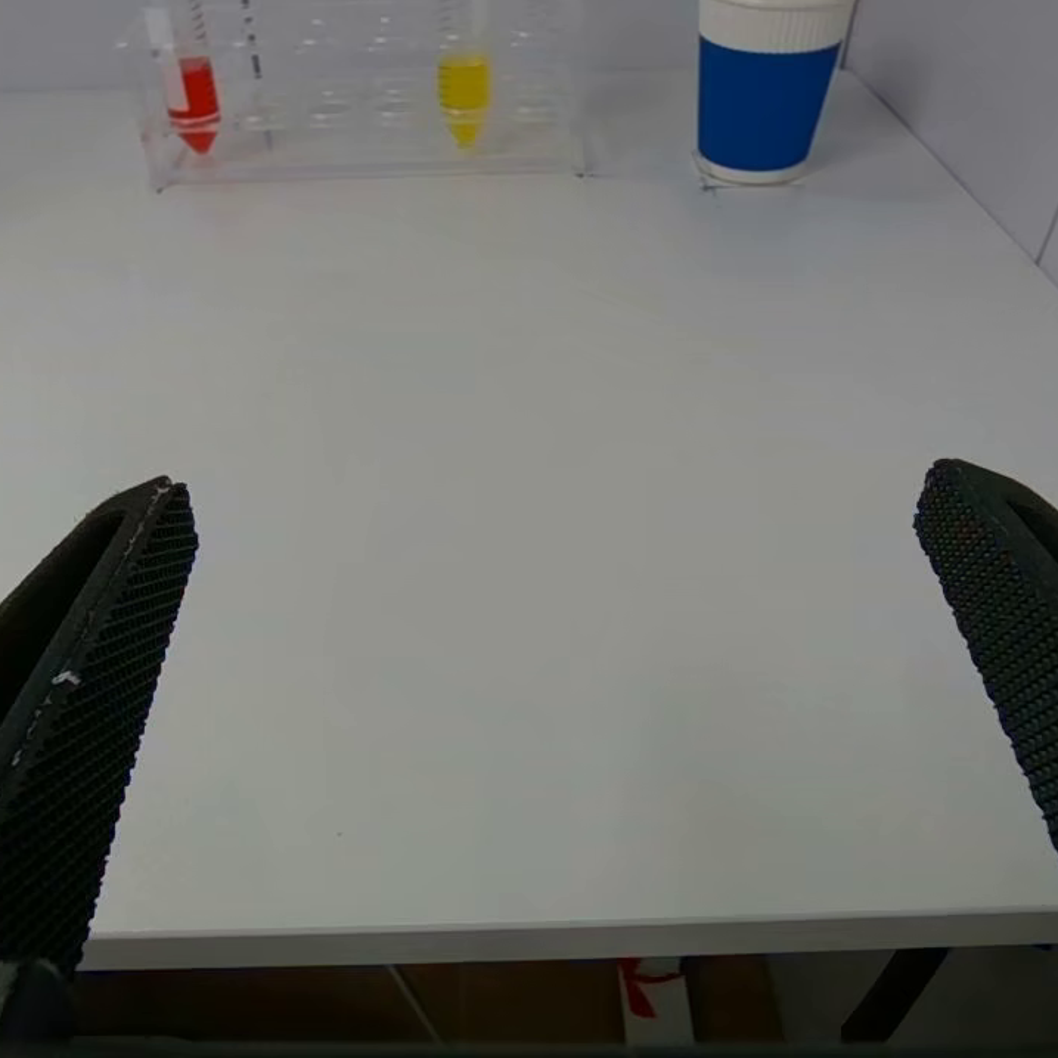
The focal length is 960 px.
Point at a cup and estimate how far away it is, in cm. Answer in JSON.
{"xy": [787, 49], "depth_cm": 44.3}
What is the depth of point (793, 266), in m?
0.433
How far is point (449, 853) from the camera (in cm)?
22.7
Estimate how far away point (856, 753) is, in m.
0.245
